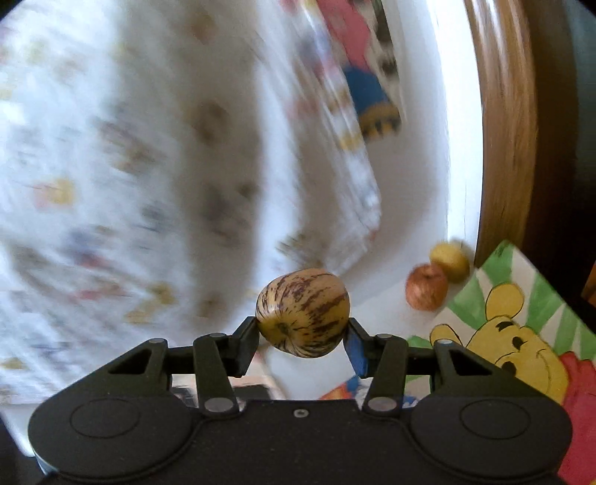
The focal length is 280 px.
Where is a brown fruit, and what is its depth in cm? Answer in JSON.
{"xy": [427, 285], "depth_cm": 34.7}
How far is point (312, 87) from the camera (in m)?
0.221
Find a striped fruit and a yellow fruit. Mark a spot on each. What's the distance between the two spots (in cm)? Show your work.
Striped fruit: pixel (303, 310), depth ≈ 11.4 cm
Yellow fruit: pixel (446, 254), depth ≈ 37.4 cm
Offset across the image ≈ 21.5 cm
Depth offset = 37.4 - 11.4 = 26.0 cm
Total distance = √(offset across the image² + depth offset²) = √(21.5² + 26.0²) = 33.7 cm
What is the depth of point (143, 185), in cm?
20.1
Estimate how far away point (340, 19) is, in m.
0.200
